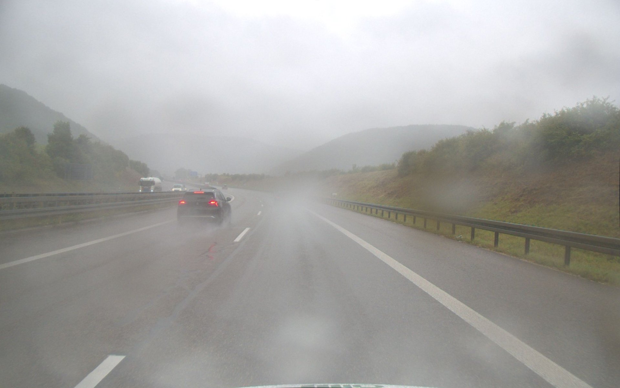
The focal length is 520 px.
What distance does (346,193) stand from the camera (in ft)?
203

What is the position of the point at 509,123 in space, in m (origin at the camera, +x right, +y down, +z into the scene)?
(14.02, -4.59, 37.57)

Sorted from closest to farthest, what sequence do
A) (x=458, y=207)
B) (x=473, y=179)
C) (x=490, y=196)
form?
(x=490, y=196) < (x=458, y=207) < (x=473, y=179)

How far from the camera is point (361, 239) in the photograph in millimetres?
16899

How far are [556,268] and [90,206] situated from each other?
21.8 meters

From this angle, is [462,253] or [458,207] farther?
[458,207]

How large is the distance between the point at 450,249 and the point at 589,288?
19.4ft

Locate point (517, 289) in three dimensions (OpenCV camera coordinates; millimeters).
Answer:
(3250, 1515, 8386)

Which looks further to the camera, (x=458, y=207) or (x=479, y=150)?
(x=479, y=150)

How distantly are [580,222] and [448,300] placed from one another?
12590 millimetres

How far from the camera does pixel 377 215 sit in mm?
34080

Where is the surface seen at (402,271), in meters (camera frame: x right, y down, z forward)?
(1.74, 1.52, 10.36)

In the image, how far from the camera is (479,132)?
39.7m

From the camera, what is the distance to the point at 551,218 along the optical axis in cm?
2007

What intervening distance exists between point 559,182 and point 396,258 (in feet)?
51.7

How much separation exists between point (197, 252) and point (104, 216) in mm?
16359

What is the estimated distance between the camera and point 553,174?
26.3 metres

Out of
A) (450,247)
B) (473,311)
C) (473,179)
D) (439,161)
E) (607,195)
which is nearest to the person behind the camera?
(473,311)

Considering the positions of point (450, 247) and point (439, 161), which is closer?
point (450, 247)

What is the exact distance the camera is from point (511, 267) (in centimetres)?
1105

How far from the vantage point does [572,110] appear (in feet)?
92.4

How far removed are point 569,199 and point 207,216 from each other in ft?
47.0

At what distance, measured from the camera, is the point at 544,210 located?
842 inches
